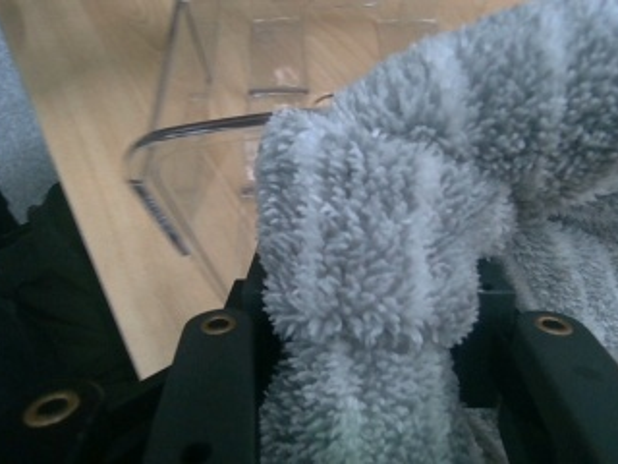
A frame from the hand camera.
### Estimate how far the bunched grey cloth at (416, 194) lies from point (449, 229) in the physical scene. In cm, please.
0.9

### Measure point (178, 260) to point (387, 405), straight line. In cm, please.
18.9

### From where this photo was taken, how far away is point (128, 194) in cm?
25.8

